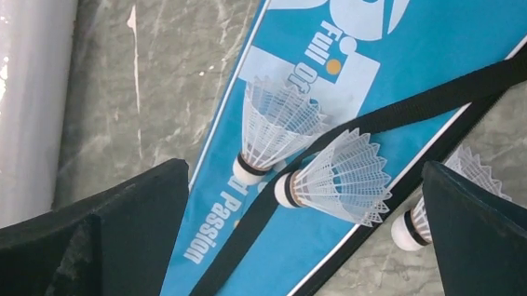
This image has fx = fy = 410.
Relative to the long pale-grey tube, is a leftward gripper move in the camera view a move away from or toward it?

Toward

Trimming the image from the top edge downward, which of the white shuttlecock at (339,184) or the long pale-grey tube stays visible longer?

The white shuttlecock

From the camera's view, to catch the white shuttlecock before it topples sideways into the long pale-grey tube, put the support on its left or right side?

Left

